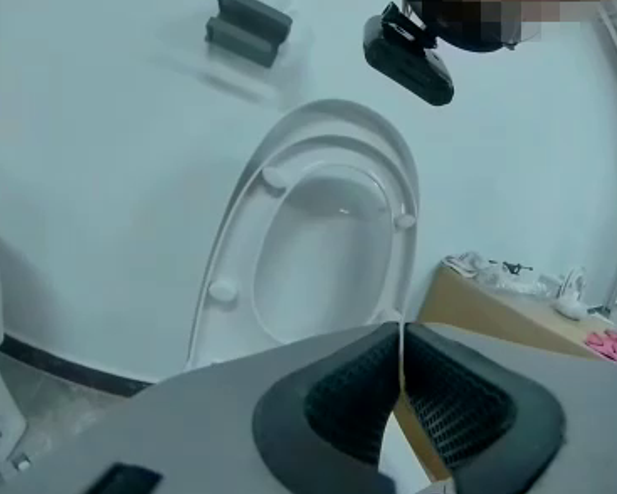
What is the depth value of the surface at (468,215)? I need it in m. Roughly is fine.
0.80 m

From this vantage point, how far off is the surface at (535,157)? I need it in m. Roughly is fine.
0.79 m

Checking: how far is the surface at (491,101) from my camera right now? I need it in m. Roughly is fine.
0.66 m

